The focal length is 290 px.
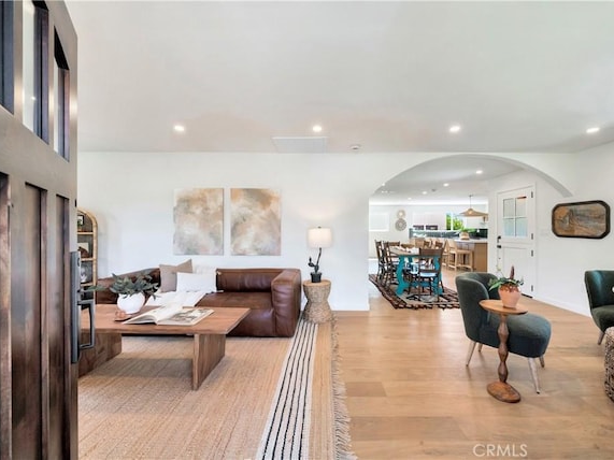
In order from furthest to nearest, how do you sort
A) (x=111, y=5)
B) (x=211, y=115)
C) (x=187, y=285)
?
(x=187, y=285) > (x=211, y=115) > (x=111, y=5)

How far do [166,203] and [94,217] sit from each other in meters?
0.97

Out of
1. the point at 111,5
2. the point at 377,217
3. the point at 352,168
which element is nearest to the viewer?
the point at 111,5

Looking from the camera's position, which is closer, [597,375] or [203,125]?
[597,375]

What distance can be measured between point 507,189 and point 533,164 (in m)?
1.47

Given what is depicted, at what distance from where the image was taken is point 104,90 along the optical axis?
99.4 inches

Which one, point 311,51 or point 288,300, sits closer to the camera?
point 311,51

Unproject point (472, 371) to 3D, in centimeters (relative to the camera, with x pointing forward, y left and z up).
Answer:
(244, -146, -125)

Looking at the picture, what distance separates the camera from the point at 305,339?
3.18m

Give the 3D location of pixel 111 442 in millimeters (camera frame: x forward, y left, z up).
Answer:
(1730, 1137, -1242)

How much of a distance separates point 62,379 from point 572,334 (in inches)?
178

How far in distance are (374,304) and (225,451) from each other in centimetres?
339

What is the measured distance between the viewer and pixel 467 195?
917 cm

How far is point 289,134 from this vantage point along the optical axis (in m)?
3.51

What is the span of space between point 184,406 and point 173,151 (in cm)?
350

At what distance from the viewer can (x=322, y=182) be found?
14.2 ft

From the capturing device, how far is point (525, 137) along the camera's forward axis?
11.3 feet

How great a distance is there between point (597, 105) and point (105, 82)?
437 cm

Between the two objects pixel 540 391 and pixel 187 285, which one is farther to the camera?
pixel 187 285

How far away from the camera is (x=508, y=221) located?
17.7 ft

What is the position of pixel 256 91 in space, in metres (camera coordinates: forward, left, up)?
(2.45, 0.42, 1.18)

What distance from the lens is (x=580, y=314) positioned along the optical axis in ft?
12.7

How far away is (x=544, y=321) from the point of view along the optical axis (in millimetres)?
2292
